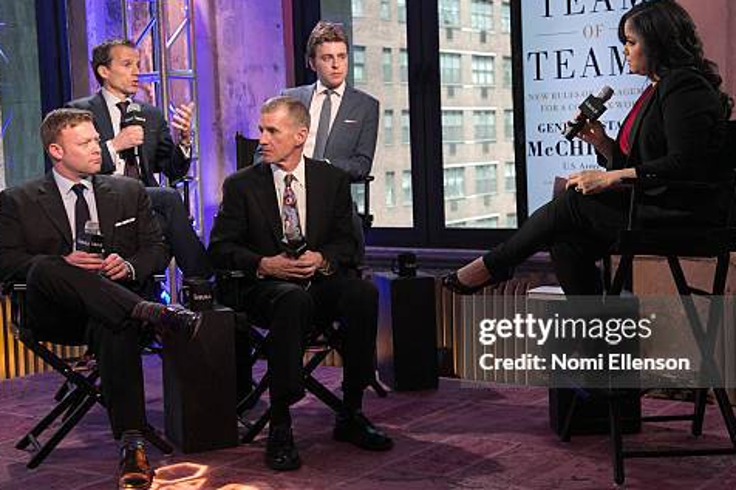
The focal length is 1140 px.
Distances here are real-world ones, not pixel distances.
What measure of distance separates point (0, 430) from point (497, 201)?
2.63 m

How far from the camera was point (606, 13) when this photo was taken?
5060 millimetres

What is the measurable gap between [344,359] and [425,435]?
0.45 meters

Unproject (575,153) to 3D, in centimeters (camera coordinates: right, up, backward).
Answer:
(95, 42, -519)

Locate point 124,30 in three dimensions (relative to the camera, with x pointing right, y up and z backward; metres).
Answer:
(-1.29, 1.14, -6.04)

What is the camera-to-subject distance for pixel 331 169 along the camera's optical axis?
4327 mm

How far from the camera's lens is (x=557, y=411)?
4.19 meters

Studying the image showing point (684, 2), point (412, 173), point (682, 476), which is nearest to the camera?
point (682, 476)

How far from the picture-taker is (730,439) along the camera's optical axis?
393 cm

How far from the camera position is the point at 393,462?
3.93 metres

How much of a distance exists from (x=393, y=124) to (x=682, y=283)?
283cm

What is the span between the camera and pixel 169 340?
4164 mm

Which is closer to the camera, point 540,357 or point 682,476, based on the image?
point 682,476

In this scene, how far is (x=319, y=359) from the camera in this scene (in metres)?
4.18

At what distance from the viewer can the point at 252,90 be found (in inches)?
257

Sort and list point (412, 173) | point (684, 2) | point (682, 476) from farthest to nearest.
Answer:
point (412, 173), point (684, 2), point (682, 476)

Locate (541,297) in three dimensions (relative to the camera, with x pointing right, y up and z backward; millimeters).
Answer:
(685, -207, -4489)

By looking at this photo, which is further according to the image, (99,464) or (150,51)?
(150,51)

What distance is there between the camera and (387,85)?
6243mm

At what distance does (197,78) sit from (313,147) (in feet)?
4.67

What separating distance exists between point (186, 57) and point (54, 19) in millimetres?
822

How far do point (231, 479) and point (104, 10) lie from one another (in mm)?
3624

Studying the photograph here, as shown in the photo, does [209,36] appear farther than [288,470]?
Yes
